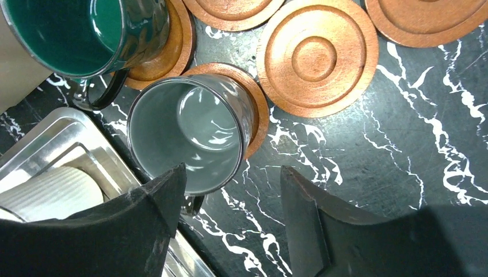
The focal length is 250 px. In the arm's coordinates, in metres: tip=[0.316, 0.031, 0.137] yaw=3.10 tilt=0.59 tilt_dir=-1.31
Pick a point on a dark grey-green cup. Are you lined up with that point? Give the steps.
Dark grey-green cup: pixel (183, 135)
Going straight down, the gripper lands at: (240, 153)
Error right in the image ~ -0.076 m
Error up in the image ~ -0.013 m (measured parallel to the ground, though from here the point appears above the landing spot)
Image right, in the arm's axes = (cos(yaw), sin(yaw)) = (cos(3.10), sin(3.10)) = (-0.999, 0.042)
Image up, in the arm's axes = (-sin(yaw), cos(yaw)) = (-0.042, -0.999)
Move = error right * image right + error up * image up = -0.076 * (-0.999, 0.042) + (-0.013) * (-0.042, -0.999) = (0.076, 0.010) m
Target = tip + move = (0.316, 0.031) + (0.076, 0.010) = (0.392, 0.041) m
Length of the move = sqrt(0.076**2 + 0.010**2) = 0.077 m
Lined up (within 0.02 m)? 0.077 >= 0.02, so no
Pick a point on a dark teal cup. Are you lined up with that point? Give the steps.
Dark teal cup: pixel (69, 34)
Going straight down, the gripper lands at: (240, 153)
Error right in the image ~ -0.154 m
Error up in the image ~ 0.084 m
Image right, in the arm's axes = (cos(yaw), sin(yaw)) = (cos(3.10), sin(3.10)) = (-0.999, 0.042)
Image up, in the arm's axes = (-sin(yaw), cos(yaw)) = (-0.042, -0.999)
Move = error right * image right + error up * image up = -0.154 * (-0.999, 0.042) + 0.084 * (-0.042, -0.999) = (0.150, -0.090) m
Target = tip + move = (0.316, 0.031) + (0.150, -0.090) = (0.466, -0.059) m
Length of the move = sqrt(0.150**2 + (-0.090)**2) = 0.175 m
Lined up (within 0.02 m)? 0.175 >= 0.02, so no
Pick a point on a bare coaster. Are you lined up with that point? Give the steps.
Bare coaster: pixel (317, 56)
Going straight down, the gripper lands at: (240, 153)
Error right in the image ~ 0.056 m
Error up in the image ~ 0.066 m
Image right, in the arm's axes = (cos(yaw), sin(yaw)) = (cos(3.10), sin(3.10)) = (-0.999, 0.042)
Image up, in the arm's axes = (-sin(yaw), cos(yaw)) = (-0.042, -0.999)
Move = error right * image right + error up * image up = 0.056 * (-0.999, 0.042) + 0.066 * (-0.042, -0.999) = (-0.059, -0.064) m
Target = tip + move = (0.316, 0.031) + (-0.059, -0.064) = (0.257, -0.033) m
Length of the move = sqrt((-0.059)**2 + (-0.064)**2) = 0.087 m
Lined up (within 0.02 m)? 0.087 >= 0.02, so no
